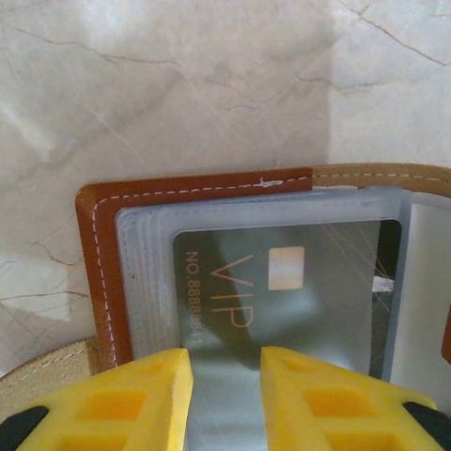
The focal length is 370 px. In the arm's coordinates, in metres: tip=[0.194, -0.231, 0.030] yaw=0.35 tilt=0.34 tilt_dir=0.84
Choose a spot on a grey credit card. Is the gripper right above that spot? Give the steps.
Grey credit card: at (293, 287)
Spot straight below the gripper: (221, 363)
Offset right in the picture ~ 0.017 m
Offset up in the picture ~ 0.020 m
Picture right, in the arm's axes = (cos(yaw), sin(yaw)) = (cos(0.35), sin(0.35)) = (0.939, 0.343)
Picture up, in the arm's axes = (-sin(yaw), cos(yaw)) = (-0.343, 0.939)
Move = offset right * picture right + offset up * picture up = 0.017 * (0.939, 0.343) + 0.020 * (-0.343, 0.939) = (0.009, 0.025) m
New position = tip + move = (0.194, -0.231) + (0.009, 0.025) = (0.203, -0.206) m
Distance to move = sqrt(0.009**2 + 0.025**2) = 0.027 m
Lined up (within 0.02 m)? 0.027 >= 0.02, so no
